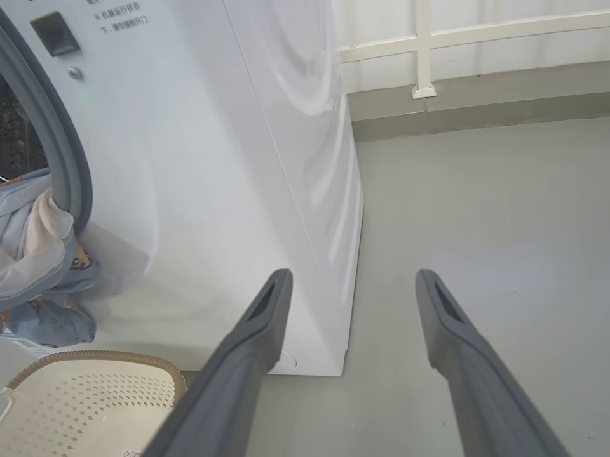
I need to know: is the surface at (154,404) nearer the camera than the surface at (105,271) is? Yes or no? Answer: No.
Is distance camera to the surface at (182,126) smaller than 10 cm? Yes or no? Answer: No.
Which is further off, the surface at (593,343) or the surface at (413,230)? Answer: Between the surface at (593,343) and the surface at (413,230), the object deeper in the scene is the surface at (413,230).
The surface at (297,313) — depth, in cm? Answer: The scene depth at the surface at (297,313) is 32 cm.
